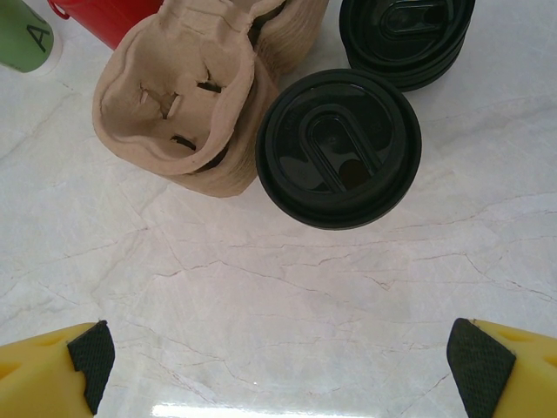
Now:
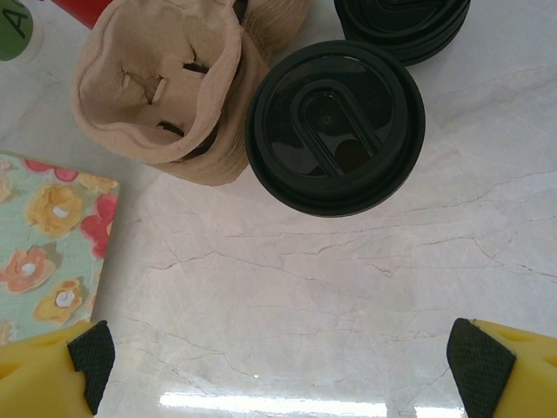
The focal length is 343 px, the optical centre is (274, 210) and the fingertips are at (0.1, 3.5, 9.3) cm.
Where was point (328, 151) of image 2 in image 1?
[332, 168]
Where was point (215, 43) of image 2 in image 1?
[229, 65]
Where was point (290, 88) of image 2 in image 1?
[299, 110]
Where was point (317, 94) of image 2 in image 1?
[323, 117]
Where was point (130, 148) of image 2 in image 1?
[147, 160]
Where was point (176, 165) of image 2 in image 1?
[188, 176]
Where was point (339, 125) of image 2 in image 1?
[343, 146]
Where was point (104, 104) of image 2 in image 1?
[123, 117]
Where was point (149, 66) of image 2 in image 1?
[165, 84]
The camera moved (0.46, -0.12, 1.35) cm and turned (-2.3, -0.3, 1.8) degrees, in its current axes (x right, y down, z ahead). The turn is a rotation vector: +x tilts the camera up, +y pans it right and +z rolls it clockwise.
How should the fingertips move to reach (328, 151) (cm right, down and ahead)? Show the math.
Match in image 1: (332, 168)
Lens distortion: small
Without the rotation = (332, 168) rotated by (2.3, 0.3, -1.8) degrees = (333, 152)
Disparity in x = 333 - 328 = 5 px, too small to triangulate
Depth ≈ 15.9 cm
Right of the camera = (x - centre x) * depth / focal length = (328 - 274) * 15.9 / 343 = 2.5 cm
Down from the camera = (y - centre y) * depth / focal length = (151 - 210) * 15.9 / 343 = -2.7 cm
Offset = (right, down, depth) - fingertips = (2.5, -2.7, 15.9) - (0.1, 3.5, 9.3) = (2.4, -6.2, 6.6) cm
Between the fingers? no
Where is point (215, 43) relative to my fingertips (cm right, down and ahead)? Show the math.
Match in image 1: (229, 65)
Lens distortion: small
Without the rotation = (229, 65) rotated by (2.3, 0.3, -1.8) degrees = (225, 50)
Disparity in x = 225 - 215 = 10 px
Pixels from centre = 225 - 274 = -49 px
Depth = (focal length * move right - pixels from centre * move ahead) / disparity = (343 * 0.46 - (-49) * 1.35) / 10 = (157.78 - (-66.15)) / 10 = 223.93 / 10 = 22.4 cm
Right of the camera = (x - centre x) * depth / focal length = (215 - 274) * 22.4 / 343 = -3.9 cm
Down from the camera = (y - centre y) * depth / focal length = (43 - 210) * 22.4 / 343 = -10.9 cm
Offset = (right, down, depth) - fingertips = (-3.9, -10.9, 22.4) - (0.1, 3.5, 9.3) = (-4.0, -14.4, 13.1) cm
Between the fingers? no
